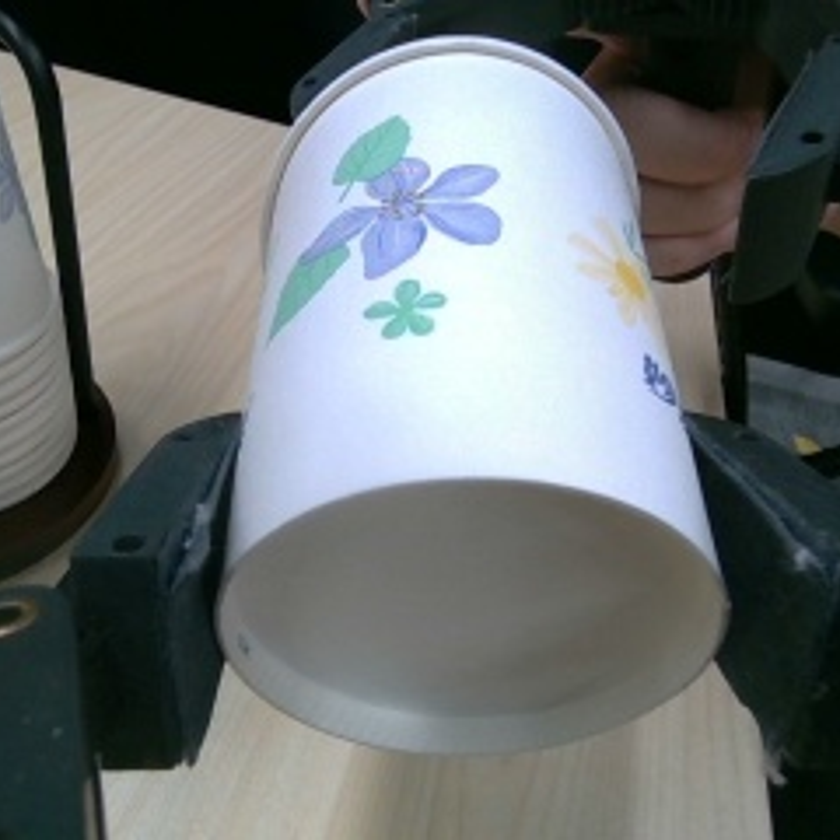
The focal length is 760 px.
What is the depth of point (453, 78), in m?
0.097
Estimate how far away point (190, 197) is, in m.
0.408
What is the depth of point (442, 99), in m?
0.094
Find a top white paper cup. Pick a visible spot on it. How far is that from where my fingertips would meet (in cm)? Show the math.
Where the fingertips would meet: at (450, 470), depth ≈ 11.4 cm
Top white paper cup: at (474, 589), depth ≈ 6.8 cm
Ahead = object depth - fingertip depth = 6.8 - 11.4 = -4.6 cm
Right of the fingertips ≈ -0.2 cm
Down from the fingertips ≈ 0.8 cm
Straight-line distance = √(ahead² + right² + down²) = √((-4.6)² + (-0.2)² + 0.8²) = 4.7 cm
